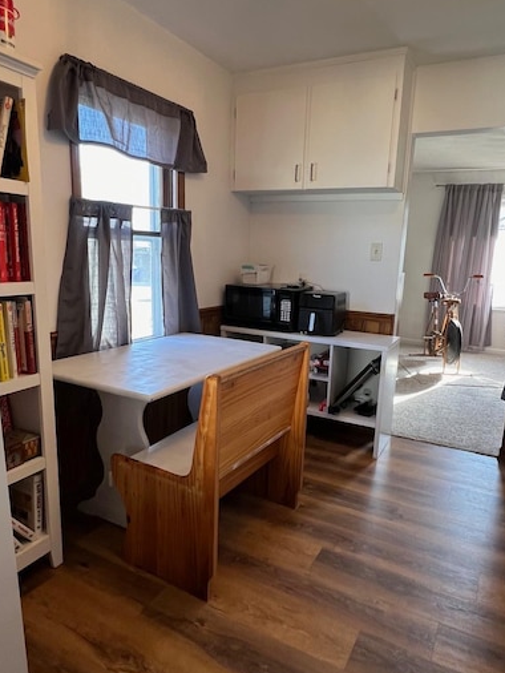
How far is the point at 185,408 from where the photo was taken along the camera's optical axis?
2846mm

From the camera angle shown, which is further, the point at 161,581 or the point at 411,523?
the point at 411,523

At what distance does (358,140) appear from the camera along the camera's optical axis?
2.69m

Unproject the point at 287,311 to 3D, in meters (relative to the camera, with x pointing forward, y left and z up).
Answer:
(2.94, -0.25, 0.16)

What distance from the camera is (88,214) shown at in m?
2.13

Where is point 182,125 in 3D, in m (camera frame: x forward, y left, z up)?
(2.63, 0.41, 1.25)

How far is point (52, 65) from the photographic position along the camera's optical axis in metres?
1.96

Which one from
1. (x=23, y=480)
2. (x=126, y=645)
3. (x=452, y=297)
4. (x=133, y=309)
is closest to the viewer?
(x=126, y=645)

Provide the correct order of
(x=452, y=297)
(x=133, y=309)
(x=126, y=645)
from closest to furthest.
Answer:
1. (x=126, y=645)
2. (x=133, y=309)
3. (x=452, y=297)

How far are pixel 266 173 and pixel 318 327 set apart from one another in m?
1.13

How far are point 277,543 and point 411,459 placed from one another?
1250mm

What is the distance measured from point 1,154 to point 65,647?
1.64 meters

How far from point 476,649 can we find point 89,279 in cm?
220

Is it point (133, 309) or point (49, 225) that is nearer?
point (49, 225)

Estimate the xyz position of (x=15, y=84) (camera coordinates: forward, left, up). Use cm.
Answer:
(146, 77, 82)

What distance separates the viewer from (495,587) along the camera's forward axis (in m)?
1.70

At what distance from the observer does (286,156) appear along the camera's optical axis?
9.64ft

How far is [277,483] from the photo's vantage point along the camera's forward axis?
2273 mm

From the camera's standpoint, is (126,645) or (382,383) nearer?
(126,645)

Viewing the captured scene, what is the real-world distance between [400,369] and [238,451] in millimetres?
3709

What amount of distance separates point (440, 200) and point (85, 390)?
5.46 m

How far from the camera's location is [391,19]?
2197 mm

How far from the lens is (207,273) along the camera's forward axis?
309 centimetres
